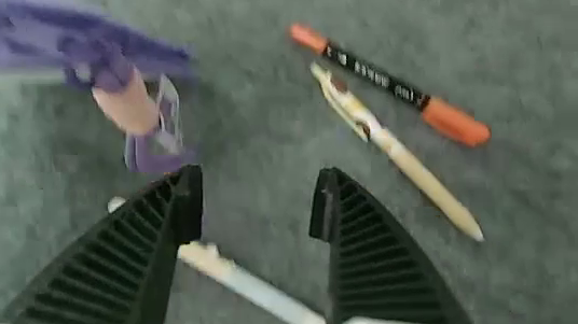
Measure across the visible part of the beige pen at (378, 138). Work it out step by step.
Physical span: about 14.4 cm
Endpoints: (310, 70), (483, 242)
Span in pixels = sqrt((483 - 310)^2 + (242 - 70)^2) = 244 px
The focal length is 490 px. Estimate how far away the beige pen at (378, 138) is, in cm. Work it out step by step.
Depth = focal length * physical span / span in pixels = 490 * 14.4 / 244 = 28.9 cm
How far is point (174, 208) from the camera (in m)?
0.112
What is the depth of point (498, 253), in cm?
28.4
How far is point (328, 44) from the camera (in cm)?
31.8
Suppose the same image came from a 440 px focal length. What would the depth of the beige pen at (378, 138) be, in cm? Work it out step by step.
Depth = focal length * physical span / span in pixels = 440 * 14.4 / 244 = 26.0 cm
